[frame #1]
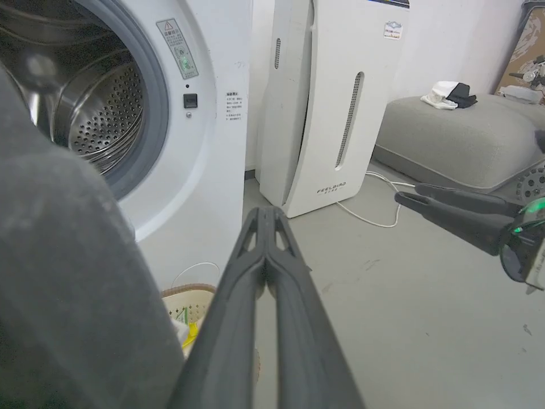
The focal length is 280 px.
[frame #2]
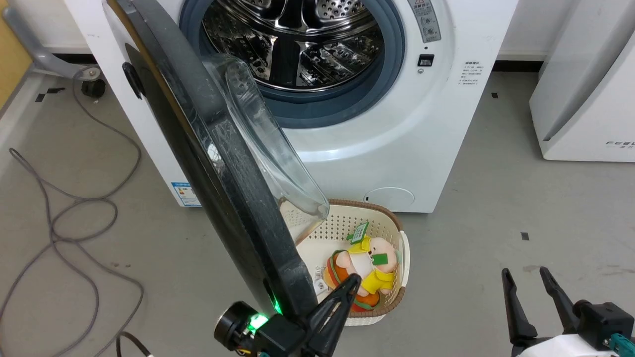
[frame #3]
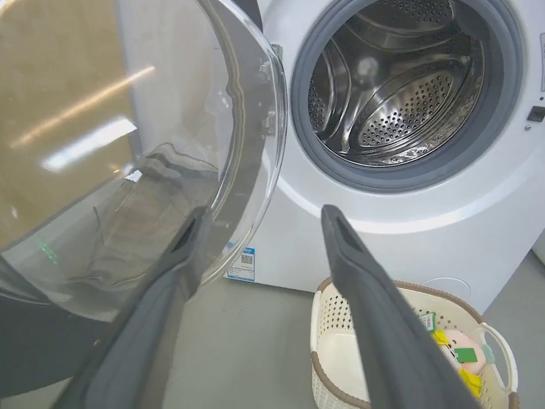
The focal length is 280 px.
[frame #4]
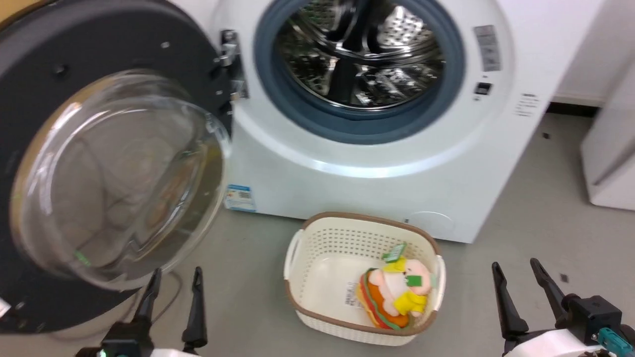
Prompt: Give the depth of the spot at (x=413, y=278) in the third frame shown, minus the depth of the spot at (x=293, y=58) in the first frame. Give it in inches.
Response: -6.0 inches

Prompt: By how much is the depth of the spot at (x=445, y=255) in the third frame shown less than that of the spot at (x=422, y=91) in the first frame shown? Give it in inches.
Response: 32.8 inches

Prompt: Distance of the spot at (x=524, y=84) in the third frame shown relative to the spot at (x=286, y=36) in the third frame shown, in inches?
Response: 13.9 inches

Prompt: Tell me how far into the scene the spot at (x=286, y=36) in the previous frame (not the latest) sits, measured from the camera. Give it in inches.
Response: 16.0 inches

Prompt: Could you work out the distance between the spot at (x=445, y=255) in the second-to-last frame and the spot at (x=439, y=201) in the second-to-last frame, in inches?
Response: 4.6 inches

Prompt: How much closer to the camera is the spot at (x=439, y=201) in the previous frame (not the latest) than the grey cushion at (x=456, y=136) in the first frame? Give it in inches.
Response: 20.7 inches

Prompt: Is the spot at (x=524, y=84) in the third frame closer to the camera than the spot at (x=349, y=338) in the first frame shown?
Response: Yes

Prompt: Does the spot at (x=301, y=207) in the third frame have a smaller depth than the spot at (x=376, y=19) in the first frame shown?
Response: Yes

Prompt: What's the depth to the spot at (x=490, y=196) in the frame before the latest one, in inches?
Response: 18.5 inches

